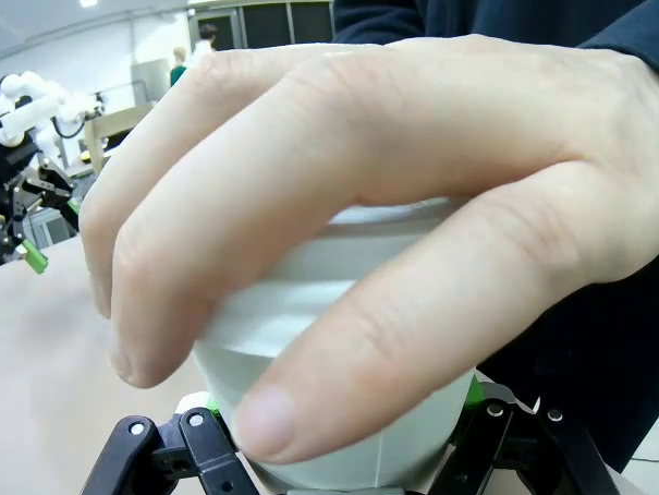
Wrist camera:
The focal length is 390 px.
Input: distance from camera to the cup at <296, 304>? Tell me briefly.
Output: The cup at <296, 304> sits 7.5 centimeters from the camera.
Input: Quick one: depth of point <50, 393>? Tell me briefly.
Output: From where the picture was taken, point <50, 393> is about 30.1 centimeters away.
Input: Which is at less depth: point <33, 483> or point <461, 117>? Tell me briefly.
Output: Comparing how far point <33, 483> and point <461, 117> are from the camera, the nearer is point <461, 117>.
Input: Of point <61, 52> and point <423, 359>, which is a longer way from the camera? Tell me briefly.
Output: Looking at point <61, 52> and point <423, 359>, the one further back is point <61, 52>.
Input: i need the depth for point <43, 107>
Tell me briefly.
Output: From the viewpoint of this photo, point <43, 107> is 29.7 centimeters away.
Input: How far is point <50, 393> from the cup at <296, 304>? Tell me briefly.
Output: As the crow flies, point <50, 393> to the cup at <296, 304> is 37.3 centimeters.
